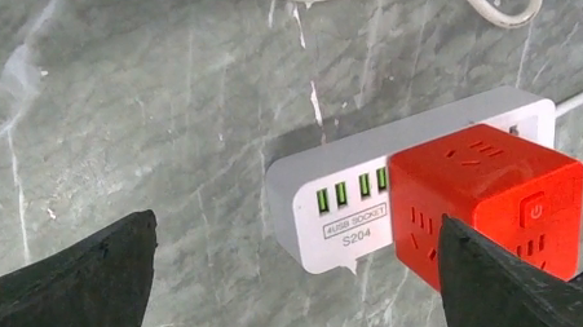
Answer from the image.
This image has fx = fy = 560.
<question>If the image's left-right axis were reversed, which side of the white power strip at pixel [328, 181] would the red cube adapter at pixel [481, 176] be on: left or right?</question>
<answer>Left</answer>
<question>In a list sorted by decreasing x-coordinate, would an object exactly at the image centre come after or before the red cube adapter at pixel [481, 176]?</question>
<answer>After</answer>
